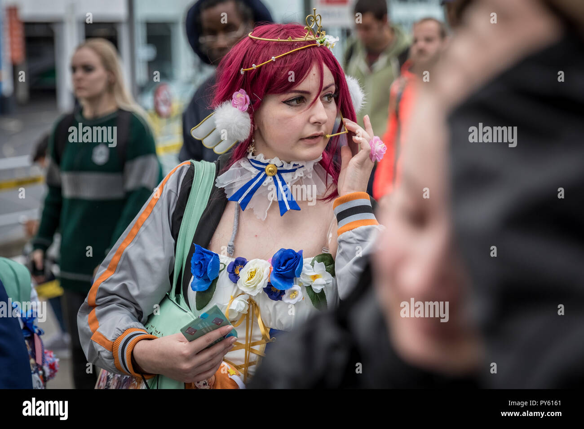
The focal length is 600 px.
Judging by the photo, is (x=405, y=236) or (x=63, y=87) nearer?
(x=405, y=236)

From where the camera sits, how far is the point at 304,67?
5.57ft

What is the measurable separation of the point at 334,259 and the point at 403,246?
1.24 meters

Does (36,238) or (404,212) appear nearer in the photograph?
(404,212)

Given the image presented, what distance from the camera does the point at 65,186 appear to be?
2.95 m

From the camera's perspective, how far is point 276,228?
5.70 ft

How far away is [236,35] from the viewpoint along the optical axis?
262cm

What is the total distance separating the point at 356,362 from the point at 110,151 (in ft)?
7.97

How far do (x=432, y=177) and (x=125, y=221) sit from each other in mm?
2363

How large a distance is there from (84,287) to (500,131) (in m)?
2.77

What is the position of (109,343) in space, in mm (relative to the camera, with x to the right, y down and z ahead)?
(-507, 358, 1665)

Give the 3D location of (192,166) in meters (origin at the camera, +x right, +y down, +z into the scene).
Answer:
(-0.30, -0.15, 1.81)

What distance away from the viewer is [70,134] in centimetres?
301

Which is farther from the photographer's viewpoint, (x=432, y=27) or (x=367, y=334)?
(x=432, y=27)

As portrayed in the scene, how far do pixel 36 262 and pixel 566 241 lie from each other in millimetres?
3188

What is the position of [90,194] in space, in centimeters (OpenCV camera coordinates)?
(-96, -10, 286)

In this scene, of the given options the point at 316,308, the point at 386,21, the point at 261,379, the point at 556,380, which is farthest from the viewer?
the point at 386,21

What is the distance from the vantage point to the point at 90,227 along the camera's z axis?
9.41 ft

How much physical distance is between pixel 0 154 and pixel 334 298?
12174 millimetres

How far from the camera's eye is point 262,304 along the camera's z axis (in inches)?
65.1

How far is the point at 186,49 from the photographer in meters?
6.14

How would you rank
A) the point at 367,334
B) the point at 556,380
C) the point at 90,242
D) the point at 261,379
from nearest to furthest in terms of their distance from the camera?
1. the point at 556,380
2. the point at 367,334
3. the point at 261,379
4. the point at 90,242

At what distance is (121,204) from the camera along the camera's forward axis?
2.85 metres
